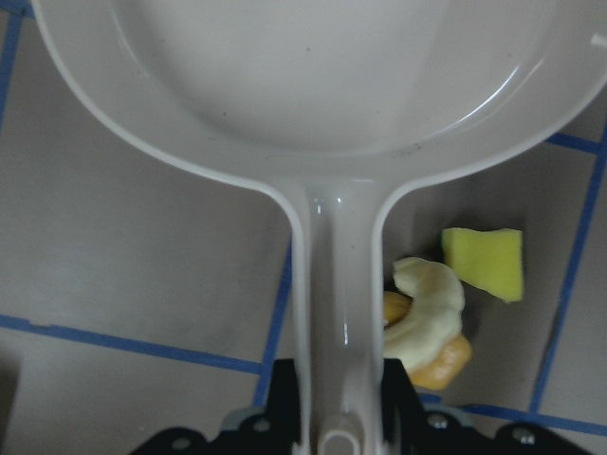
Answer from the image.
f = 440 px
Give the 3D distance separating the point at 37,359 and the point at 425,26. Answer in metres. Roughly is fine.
0.36 metres
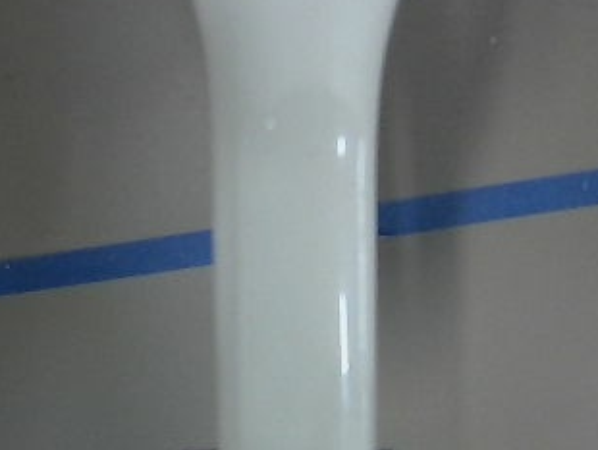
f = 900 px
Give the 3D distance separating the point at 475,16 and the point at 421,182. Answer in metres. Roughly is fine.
0.04 metres
